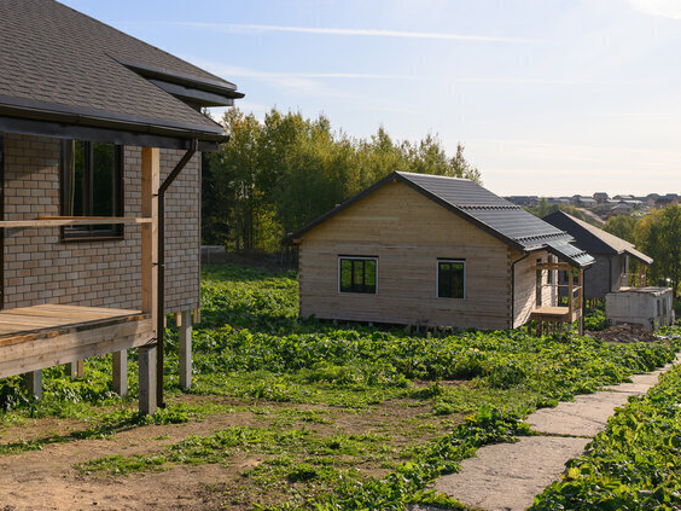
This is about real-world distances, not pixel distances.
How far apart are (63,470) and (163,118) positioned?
435cm

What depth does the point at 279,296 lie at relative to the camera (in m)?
32.9

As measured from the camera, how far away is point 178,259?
13.2 meters

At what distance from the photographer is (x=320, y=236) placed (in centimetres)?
2669

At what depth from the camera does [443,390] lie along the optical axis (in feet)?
43.6

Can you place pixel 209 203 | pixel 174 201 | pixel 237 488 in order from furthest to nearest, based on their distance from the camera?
pixel 209 203 → pixel 174 201 → pixel 237 488

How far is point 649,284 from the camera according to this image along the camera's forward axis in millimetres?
58179

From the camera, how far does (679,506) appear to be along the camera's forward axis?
6.20 meters

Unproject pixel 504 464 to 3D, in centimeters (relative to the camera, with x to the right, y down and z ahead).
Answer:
(167, 213, 801)

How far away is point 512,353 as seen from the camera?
56.7 ft

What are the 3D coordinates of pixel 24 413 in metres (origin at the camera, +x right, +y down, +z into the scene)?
(-4.14, 2.07, 10.16)

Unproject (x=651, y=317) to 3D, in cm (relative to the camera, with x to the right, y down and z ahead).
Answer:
(1236, 244, 3106)

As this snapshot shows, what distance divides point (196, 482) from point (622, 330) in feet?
84.9

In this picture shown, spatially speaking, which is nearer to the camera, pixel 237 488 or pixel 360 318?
pixel 237 488

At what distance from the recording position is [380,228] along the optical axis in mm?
25786

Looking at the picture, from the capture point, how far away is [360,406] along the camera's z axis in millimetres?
12028

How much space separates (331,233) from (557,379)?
43.8 ft

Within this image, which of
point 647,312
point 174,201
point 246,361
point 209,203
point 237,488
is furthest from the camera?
point 209,203

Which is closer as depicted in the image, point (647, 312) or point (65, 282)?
point (65, 282)

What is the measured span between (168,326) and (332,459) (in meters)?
5.82

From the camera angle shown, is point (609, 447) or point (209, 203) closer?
point (609, 447)

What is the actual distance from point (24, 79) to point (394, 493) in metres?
5.74

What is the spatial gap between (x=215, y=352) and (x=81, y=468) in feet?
28.0
